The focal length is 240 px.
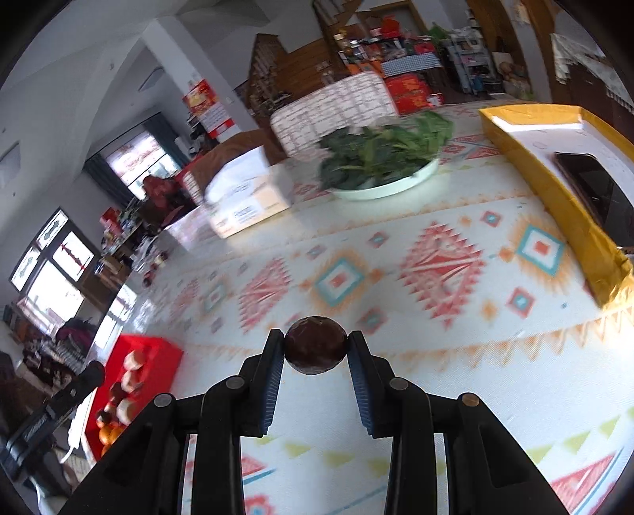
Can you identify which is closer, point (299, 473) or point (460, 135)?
point (299, 473)

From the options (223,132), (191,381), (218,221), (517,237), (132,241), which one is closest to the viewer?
(517,237)

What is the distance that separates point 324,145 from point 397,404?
380 mm

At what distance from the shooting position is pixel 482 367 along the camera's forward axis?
0.367ft

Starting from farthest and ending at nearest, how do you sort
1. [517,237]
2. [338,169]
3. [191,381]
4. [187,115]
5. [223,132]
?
1. [187,115]
2. [223,132]
3. [338,169]
4. [191,381]
5. [517,237]

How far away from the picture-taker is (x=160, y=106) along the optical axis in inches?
187.02

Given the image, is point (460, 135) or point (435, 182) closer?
point (435, 182)

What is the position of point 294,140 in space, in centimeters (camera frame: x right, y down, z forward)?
(-6.4, -46.1, 75.1)

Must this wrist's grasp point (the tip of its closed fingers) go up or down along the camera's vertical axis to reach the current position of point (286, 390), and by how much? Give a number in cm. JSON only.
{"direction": "down", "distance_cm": 5.3}

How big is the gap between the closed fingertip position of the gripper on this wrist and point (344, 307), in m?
0.073

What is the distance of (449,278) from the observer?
0.534 feet

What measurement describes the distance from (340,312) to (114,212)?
4.772 metres

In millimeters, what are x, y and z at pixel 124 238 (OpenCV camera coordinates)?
(-3187, -596, 3164)

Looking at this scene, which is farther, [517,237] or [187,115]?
[187,115]

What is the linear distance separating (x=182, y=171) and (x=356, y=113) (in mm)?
2575

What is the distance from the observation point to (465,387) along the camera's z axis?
0.111 metres

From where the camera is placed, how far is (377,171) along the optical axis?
248 mm

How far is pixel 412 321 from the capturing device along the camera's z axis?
0.519 feet

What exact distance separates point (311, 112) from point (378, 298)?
74.4 centimetres

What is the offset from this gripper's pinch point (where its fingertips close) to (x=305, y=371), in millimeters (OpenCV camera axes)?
(-5, 11, -19)

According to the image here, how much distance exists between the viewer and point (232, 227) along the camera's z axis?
1.293 ft

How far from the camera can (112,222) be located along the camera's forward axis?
3081 millimetres

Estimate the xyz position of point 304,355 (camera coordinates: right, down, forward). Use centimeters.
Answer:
(-0.4, 3.8, 10.8)

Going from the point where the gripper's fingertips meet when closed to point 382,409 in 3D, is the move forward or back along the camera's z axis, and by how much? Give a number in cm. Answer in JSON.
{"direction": "back", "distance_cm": 6.4}

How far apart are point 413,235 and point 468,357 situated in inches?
4.84

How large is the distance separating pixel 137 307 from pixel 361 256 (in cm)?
55.7

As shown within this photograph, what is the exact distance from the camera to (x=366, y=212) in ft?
0.868
